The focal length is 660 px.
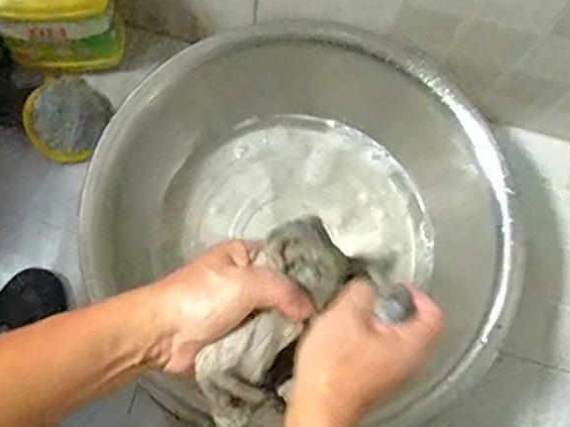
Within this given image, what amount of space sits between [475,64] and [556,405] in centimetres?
41.7

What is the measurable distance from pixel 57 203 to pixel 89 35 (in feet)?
0.709

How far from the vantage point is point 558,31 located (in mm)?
680

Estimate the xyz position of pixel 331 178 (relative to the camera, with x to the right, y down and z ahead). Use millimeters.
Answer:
(59, -45, 850)

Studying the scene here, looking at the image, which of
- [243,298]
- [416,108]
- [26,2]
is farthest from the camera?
[416,108]

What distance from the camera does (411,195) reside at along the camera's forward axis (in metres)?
0.840

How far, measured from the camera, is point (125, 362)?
1.463ft

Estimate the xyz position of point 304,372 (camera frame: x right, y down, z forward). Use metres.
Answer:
(0.013, 0.111, 0.472)

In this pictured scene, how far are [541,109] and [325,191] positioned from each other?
0.925 ft

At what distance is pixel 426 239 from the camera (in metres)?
0.825

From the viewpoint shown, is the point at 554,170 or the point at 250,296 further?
the point at 554,170

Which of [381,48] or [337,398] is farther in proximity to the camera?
[381,48]

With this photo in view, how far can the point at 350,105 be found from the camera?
2.715 feet

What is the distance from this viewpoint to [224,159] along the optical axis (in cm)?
84.6

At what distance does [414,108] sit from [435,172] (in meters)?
0.085

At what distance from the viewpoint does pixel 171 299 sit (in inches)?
17.72

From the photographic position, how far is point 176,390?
0.654 meters

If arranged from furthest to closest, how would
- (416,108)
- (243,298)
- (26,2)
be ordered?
(416,108)
(26,2)
(243,298)

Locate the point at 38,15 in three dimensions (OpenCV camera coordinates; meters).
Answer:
(-0.279, -0.224, 0.718)

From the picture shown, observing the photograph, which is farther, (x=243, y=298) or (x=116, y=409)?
(x=116, y=409)

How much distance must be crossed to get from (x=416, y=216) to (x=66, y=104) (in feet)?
1.533

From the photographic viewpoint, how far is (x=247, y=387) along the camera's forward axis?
48.3 centimetres

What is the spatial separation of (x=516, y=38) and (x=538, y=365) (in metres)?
0.403
